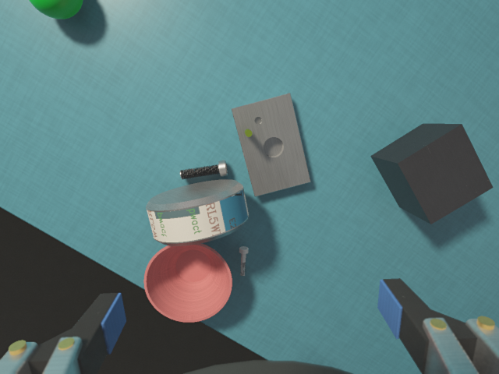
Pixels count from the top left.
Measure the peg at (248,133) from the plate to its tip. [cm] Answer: 3.3cm.
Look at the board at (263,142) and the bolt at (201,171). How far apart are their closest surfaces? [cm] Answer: 1.8cm.
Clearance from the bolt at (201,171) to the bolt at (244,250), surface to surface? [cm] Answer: 7.6cm.
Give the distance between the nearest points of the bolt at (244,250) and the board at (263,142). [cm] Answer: 5.6cm.
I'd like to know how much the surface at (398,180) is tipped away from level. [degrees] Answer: 90 deg.
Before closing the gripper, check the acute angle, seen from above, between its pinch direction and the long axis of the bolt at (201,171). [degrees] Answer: 6 deg.
